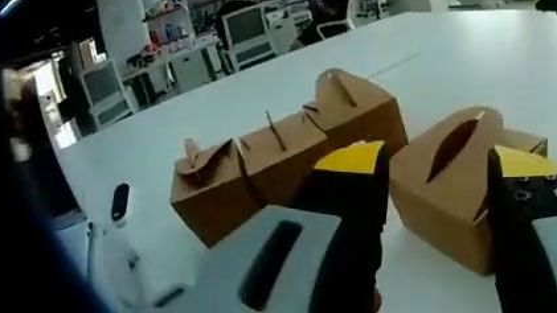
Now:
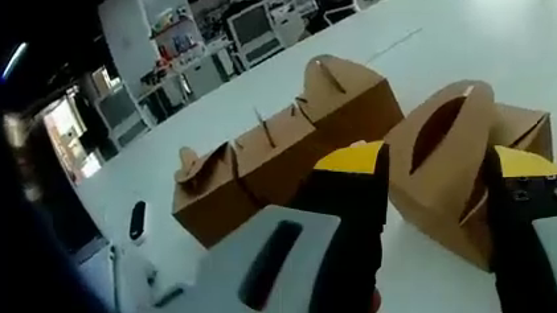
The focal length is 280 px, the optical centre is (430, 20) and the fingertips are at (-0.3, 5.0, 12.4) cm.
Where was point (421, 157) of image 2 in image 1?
[438, 169]
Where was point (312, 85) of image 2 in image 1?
[324, 95]
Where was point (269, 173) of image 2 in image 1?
[277, 174]
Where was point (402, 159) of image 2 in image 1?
[415, 169]
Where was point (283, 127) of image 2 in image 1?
[294, 132]
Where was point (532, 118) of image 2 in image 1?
[533, 142]
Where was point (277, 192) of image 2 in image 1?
[280, 192]
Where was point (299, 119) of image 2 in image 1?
[310, 126]
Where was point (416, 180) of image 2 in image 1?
[432, 187]
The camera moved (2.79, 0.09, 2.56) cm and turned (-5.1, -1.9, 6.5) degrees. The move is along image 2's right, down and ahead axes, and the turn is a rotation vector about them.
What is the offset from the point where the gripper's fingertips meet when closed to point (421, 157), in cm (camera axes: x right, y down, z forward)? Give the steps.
Match in image 1: (438, 169)
Lens distortion: too large to triangulate
Estimated depth ≈ 15.6 cm
Right of the camera ≈ -0.6 cm
Down from the camera ≈ 8.4 cm
From the fingertips = (right, down, depth) − fingertips = (-0.6, 8.4, 15.6) − (-0.3, 5.0, 12.4) = (-0.3, 3.4, 3.2) cm
If I closed now, would that point be between the fingertips? no
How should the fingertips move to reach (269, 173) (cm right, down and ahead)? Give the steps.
Match in image 1: (277, 174)
Lens distortion: too large to triangulate
Estimated depth ≈ 20.2 cm
Right of the camera ≈ -15.3 cm
Down from the camera ≈ 14.5 cm
From the fingertips = (right, down, depth) − fingertips = (-15.3, 14.5, 20.2) − (-0.3, 5.0, 12.4) = (-15.0, 9.5, 7.8) cm
If I closed now, would that point be between the fingertips? no
